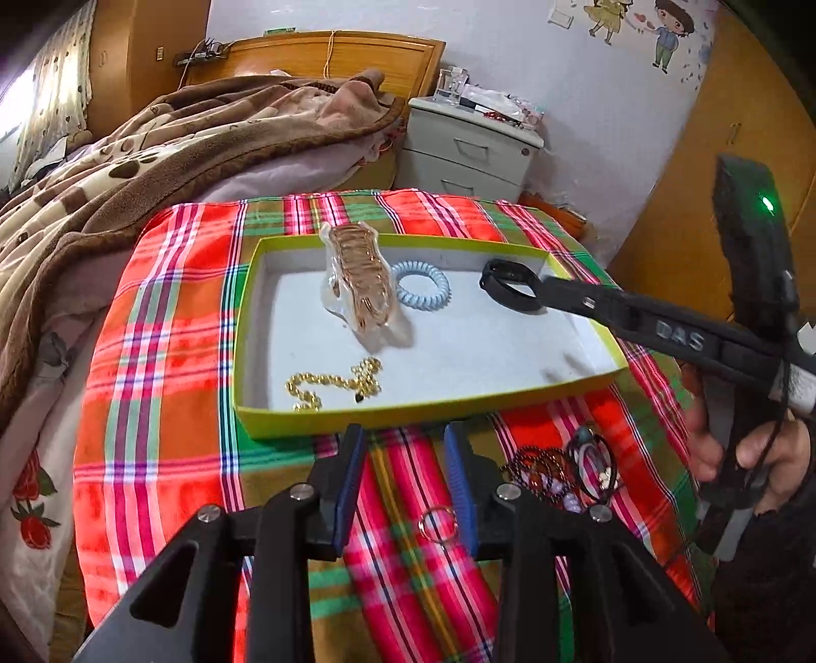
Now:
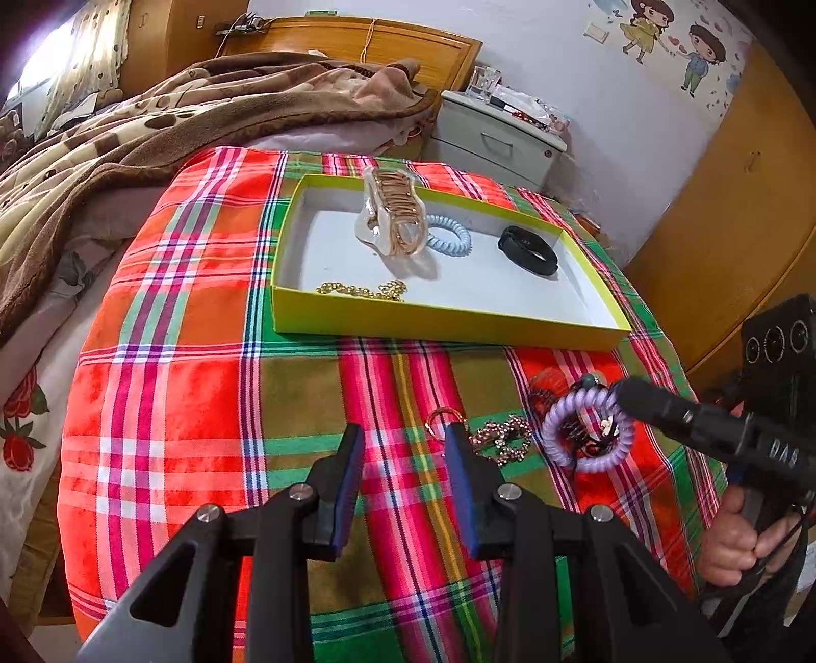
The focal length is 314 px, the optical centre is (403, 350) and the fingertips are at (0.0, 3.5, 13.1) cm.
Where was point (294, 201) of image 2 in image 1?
[251, 274]
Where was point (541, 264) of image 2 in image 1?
[527, 302]
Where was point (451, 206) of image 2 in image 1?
[424, 248]
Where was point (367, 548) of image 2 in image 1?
[367, 639]
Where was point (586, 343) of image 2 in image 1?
[581, 389]
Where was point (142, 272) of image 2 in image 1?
[113, 375]
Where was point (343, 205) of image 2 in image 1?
[307, 265]
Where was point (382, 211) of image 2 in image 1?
[343, 284]
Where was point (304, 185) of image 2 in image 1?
[261, 252]
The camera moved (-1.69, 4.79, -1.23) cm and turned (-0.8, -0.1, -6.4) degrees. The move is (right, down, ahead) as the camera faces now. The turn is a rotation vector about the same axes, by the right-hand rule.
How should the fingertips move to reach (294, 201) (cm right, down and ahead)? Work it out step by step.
In image 1: (251, 274)
Lens distortion: too large to triangulate
Estimated depth ≈ 20.3 cm
Right of the camera ≈ -8.0 cm
Down from the camera ≈ -11.1 cm
Offset = (right, down, depth) - fingertips = (-8.0, -11.1, 20.3) - (0.0, 3.5, 13.1) = (-8.0, -14.6, 7.2) cm
Between the fingers? no
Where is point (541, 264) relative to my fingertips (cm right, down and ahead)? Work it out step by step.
In image 1: (527, 302)
Lens distortion: too large to triangulate
Estimated depth ≈ 26.9 cm
Right of the camera ≈ 13.1 cm
Down from the camera ≈ -8.2 cm
Offset = (right, down, depth) - fingertips = (13.1, -8.2, 26.9) - (0.0, 3.5, 13.1) = (13.1, -11.7, 13.8) cm
Between the fingers? no
